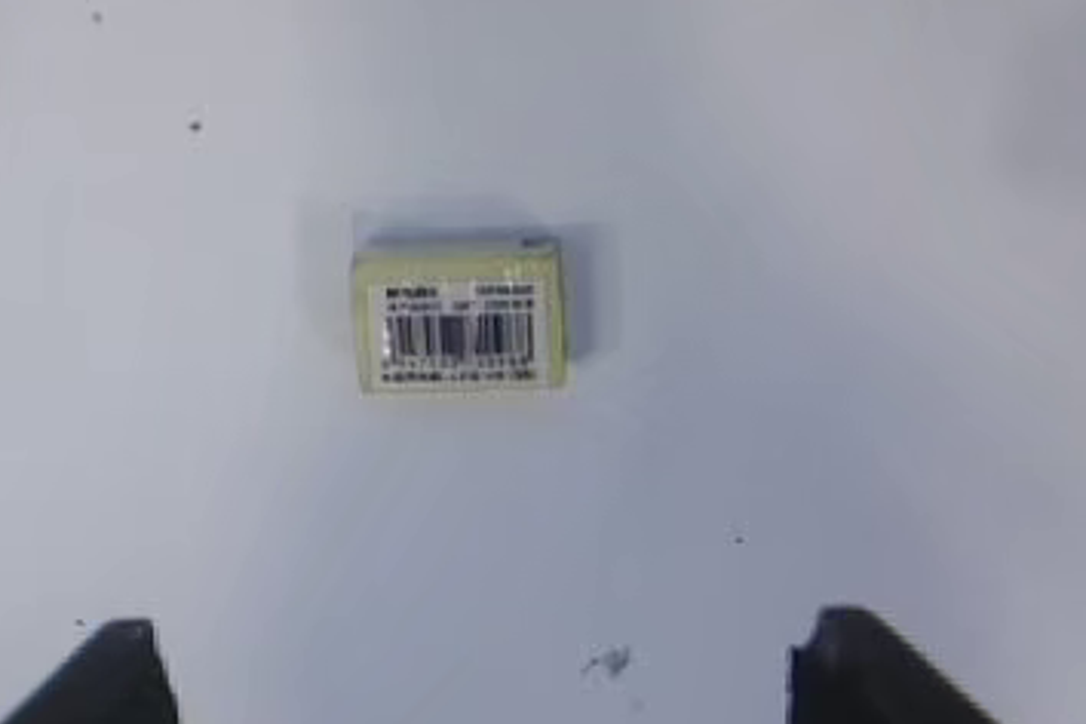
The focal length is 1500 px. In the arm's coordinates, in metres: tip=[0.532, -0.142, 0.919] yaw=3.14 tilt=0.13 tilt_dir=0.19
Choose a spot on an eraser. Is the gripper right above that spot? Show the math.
Eraser: at (464, 320)
Where the gripper would land: (555, 161)
Gap right in the picture: about -0.012 m
Gap up in the picture: about -0.022 m
Picture right, in the arm's axes = (cos(yaw), sin(yaw)) = (cos(3.14), sin(3.14)) = (-1.000, 0.002)
Picture up, in the arm's axes = (-sin(yaw), cos(yaw)) = (-0.002, -1.000)
Move = gap right * picture right + gap up * picture up = -0.012 * (-1.000, 0.002) + (-0.022) * (-0.002, -1.000) = (0.012, 0.022) m
Target = tip + move = (0.532, -0.142) + (0.012, 0.022) = (0.544, -0.120) m
Length of the move = sqrt(0.012^2 + 0.022^2) = 0.025 m
Lined up (within 0.02 m)? 0.025 >= 0.02, so no
